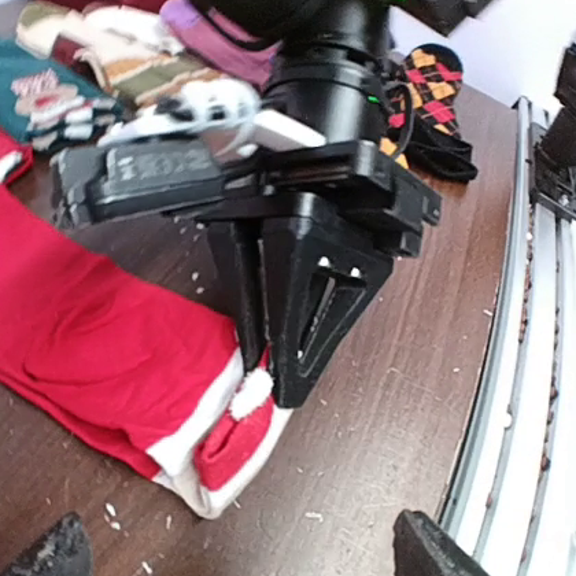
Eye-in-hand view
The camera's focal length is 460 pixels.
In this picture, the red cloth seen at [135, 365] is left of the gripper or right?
Left
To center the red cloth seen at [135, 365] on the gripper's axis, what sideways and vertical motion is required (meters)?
0.048 m left, then 0.022 m down
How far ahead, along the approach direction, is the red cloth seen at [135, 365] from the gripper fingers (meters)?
0.105 m
